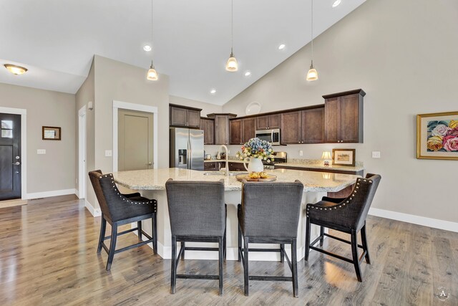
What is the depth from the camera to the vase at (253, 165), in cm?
247.9
